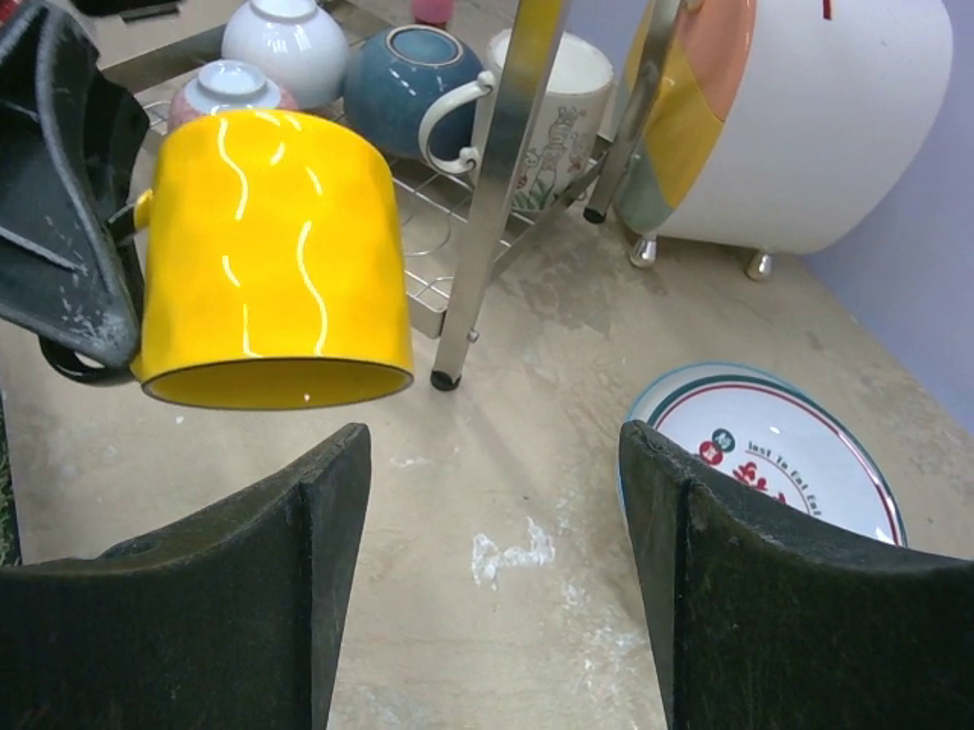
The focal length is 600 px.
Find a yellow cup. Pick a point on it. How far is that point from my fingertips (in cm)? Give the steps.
Where the fingertips would meet: pixel (492, 436), depth ≈ 15.0 cm
Yellow cup: pixel (276, 272), depth ≈ 17.1 cm
Forward = object depth − fingertip depth = 17.1 − 15.0 = 2.1 cm
Right of the fingertips ≈ -6.2 cm
Down from the fingertips ≈ -4.5 cm
Straight-line distance = √(forward² + right² + down²) = √(2.1² + (-6.2)² + (-4.5)²) = 7.9 cm
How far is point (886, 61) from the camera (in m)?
0.414
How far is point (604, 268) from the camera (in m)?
0.567
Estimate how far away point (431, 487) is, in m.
0.408
